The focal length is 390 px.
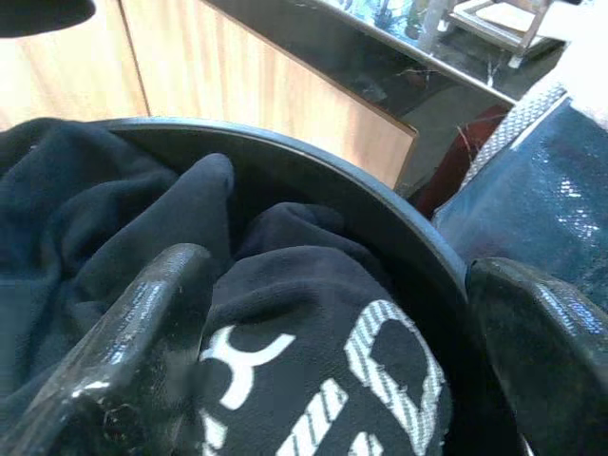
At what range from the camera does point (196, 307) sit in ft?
0.29

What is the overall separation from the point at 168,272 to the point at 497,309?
71 millimetres

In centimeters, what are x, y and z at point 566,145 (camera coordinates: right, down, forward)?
(21.3, -6.6, 31.4)

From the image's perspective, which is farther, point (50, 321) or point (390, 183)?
point (390, 183)

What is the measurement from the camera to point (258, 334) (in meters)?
0.10

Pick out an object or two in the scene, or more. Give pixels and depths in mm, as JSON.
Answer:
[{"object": "black bucket", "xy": [380, 229], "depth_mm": 181}]

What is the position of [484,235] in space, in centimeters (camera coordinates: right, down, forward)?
(19.5, 1.0, 42.3)

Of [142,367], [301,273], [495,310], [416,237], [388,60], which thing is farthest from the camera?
[388,60]

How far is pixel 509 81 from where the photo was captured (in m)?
0.41

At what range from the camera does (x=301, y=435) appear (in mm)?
87

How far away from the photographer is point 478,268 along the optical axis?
98 mm

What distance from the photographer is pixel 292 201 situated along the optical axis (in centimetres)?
20.4

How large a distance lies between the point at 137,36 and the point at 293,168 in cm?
93.7

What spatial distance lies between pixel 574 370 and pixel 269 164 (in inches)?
6.21

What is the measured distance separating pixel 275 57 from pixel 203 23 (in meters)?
0.22

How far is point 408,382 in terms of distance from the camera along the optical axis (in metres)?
0.10

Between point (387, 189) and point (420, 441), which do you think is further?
point (387, 189)

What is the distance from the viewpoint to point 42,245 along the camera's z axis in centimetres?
18.0
